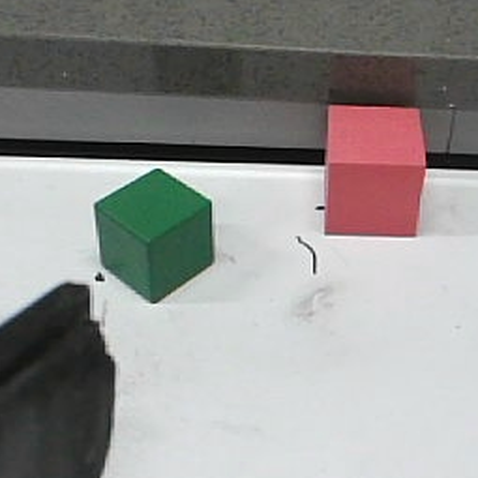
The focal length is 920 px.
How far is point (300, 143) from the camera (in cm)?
63.2
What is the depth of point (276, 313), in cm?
52.5
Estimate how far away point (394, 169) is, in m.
0.55
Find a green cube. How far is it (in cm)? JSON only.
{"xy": [152, 224], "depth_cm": 50.7}
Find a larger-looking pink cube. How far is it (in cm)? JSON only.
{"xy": [377, 143], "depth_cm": 56.2}
